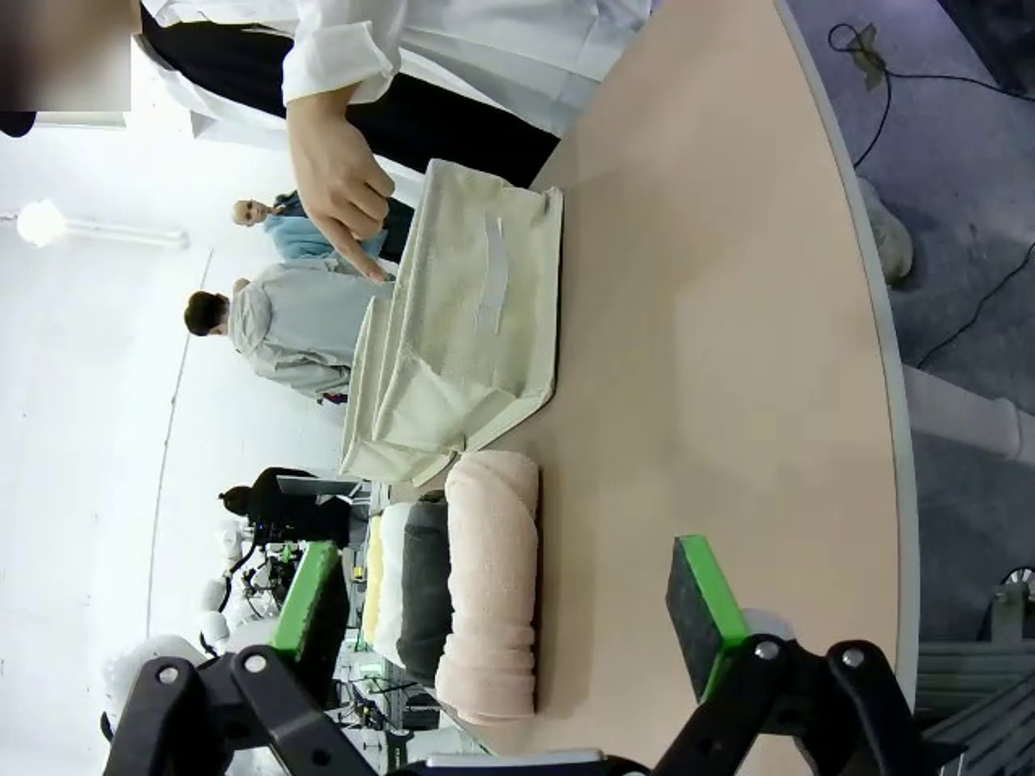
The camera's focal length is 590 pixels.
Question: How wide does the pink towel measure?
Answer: It's about 6.6 cm across.

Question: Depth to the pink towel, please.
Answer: It's roughly 42.7 cm from the lens.

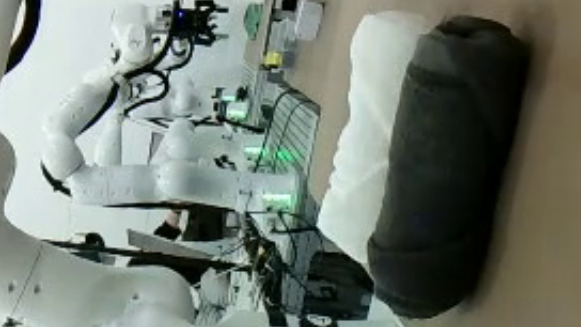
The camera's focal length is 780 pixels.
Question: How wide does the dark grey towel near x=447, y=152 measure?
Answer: It's about 8.1 cm across.

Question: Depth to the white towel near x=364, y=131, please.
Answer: It's roughly 66.4 cm from the lens.

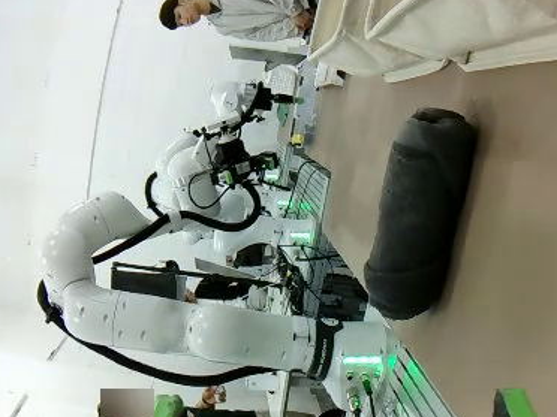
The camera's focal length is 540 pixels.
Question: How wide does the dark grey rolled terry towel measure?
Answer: It's about 8.1 cm across.

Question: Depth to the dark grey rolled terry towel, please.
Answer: It's roughly 50.6 cm from the lens.

